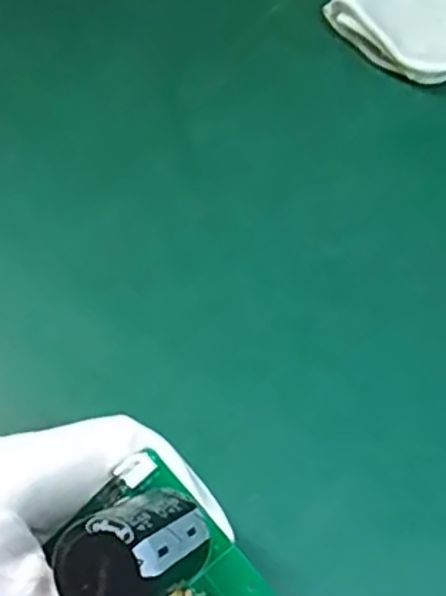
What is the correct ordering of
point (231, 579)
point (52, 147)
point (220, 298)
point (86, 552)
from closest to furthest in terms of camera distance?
point (86, 552), point (231, 579), point (220, 298), point (52, 147)

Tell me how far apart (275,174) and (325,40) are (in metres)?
0.099

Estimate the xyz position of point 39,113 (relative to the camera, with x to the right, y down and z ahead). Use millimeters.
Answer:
(-103, -102, 455)

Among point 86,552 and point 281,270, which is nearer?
point 86,552

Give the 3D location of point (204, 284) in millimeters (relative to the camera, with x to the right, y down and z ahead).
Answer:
(-10, -6, 403)

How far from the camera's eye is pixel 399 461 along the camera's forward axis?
0.370 metres

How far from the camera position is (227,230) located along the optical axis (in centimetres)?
41.8

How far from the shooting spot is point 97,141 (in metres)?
0.447

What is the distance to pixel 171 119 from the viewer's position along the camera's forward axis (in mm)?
455

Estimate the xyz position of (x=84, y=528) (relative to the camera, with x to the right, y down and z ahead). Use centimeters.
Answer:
(-4.1, 6.9, 23.0)

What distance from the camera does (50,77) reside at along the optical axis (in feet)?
1.533

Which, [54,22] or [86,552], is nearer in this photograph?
[86,552]

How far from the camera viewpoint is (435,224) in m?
0.424

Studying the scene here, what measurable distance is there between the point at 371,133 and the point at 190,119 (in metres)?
0.100

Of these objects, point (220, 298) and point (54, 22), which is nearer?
point (220, 298)

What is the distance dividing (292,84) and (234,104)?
1.39 inches

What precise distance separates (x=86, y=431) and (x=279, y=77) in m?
0.270

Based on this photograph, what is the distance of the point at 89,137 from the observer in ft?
1.473

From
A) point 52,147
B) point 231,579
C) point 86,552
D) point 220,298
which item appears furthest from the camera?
point 52,147

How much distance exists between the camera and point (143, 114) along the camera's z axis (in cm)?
45.7

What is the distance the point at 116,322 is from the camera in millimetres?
393

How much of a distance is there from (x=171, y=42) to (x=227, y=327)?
188 mm

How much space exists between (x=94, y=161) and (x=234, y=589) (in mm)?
256
